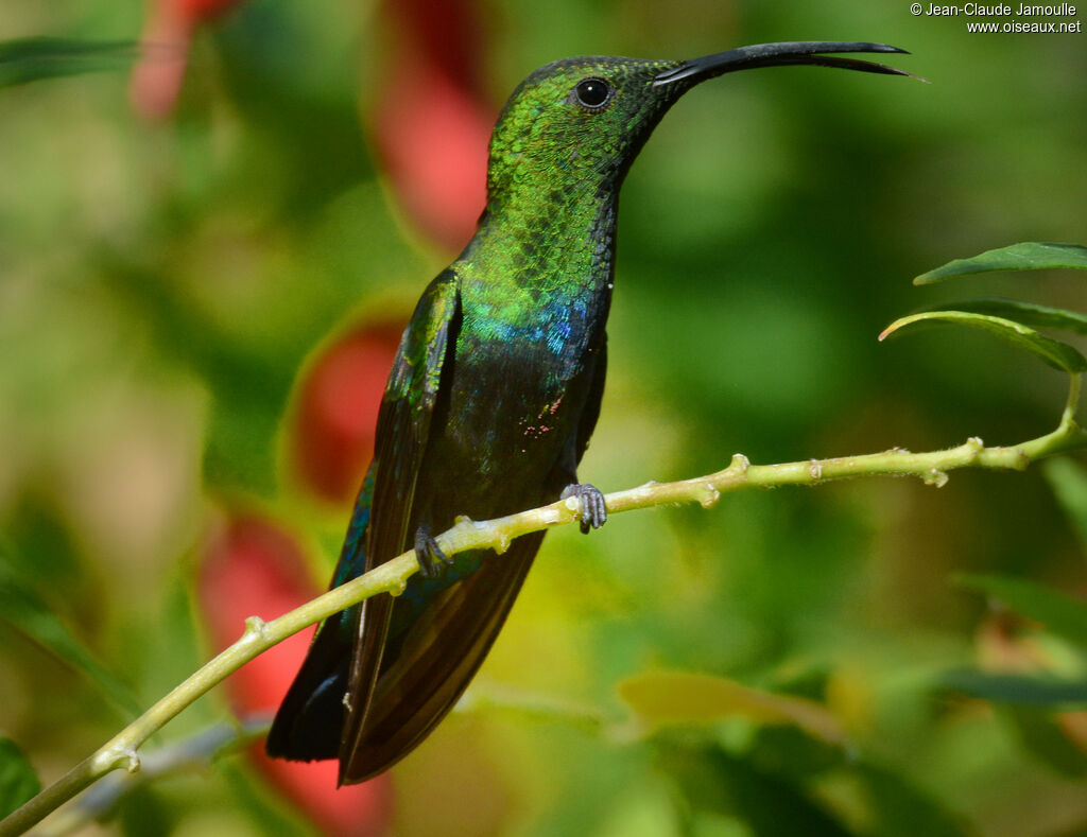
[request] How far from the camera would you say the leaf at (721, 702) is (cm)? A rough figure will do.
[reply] 21 centimeters
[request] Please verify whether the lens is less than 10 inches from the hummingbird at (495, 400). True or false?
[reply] true
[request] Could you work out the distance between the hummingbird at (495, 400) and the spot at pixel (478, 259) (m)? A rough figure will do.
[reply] 0.02 meters
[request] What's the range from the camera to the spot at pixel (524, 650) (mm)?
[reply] 267 millimeters
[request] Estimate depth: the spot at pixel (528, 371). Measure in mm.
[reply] 208 millimeters
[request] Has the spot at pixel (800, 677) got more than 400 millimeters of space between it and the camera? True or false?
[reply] false
